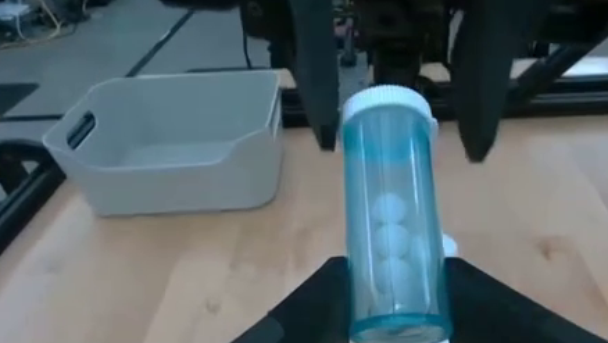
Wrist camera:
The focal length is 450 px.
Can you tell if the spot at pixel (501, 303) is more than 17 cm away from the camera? No.
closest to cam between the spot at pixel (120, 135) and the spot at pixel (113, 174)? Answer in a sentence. Checking the spot at pixel (120, 135) against the spot at pixel (113, 174), the one with less depth is the spot at pixel (113, 174).
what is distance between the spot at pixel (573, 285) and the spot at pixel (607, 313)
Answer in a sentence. distance from the spot at pixel (573, 285) to the spot at pixel (607, 313) is roughly 2.9 cm
